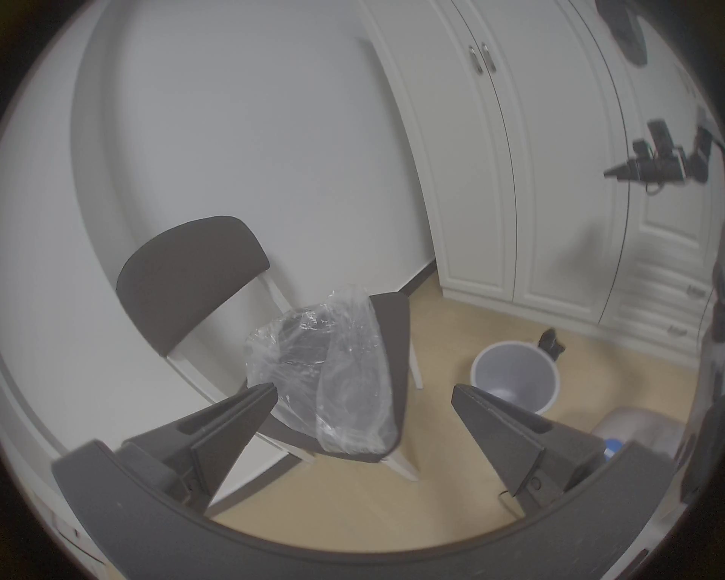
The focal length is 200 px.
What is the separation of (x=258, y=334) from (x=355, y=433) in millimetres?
277

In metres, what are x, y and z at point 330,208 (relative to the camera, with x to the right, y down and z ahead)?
(-0.133, -0.346, 0.770)

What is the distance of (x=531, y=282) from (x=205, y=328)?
1.243m

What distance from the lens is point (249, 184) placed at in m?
0.556

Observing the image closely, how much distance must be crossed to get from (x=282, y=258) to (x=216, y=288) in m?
0.339

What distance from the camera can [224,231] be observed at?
16.60 inches

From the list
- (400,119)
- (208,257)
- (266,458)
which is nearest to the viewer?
(208,257)

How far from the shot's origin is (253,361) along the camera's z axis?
31.6 centimetres

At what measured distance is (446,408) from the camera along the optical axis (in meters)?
0.588

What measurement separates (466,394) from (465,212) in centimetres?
83.1

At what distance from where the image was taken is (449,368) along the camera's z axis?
0.721 meters

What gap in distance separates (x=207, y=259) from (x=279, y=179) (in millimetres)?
421

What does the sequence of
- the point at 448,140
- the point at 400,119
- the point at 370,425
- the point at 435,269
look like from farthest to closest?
the point at 435,269 > the point at 400,119 > the point at 448,140 > the point at 370,425

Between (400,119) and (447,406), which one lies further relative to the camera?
(400,119)

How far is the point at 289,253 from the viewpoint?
709 mm

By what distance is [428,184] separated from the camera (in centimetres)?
76.4

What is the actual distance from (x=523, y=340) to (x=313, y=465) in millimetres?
962

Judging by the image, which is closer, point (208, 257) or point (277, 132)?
point (208, 257)

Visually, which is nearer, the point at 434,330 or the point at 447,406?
the point at 447,406

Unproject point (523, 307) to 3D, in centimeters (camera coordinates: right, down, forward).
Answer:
(73.8, 7.2, 73.3)

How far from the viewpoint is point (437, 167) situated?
2.238 feet

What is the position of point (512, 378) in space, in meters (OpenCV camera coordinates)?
(0.485, 0.283, 0.499)

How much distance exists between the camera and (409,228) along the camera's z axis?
1.102 m
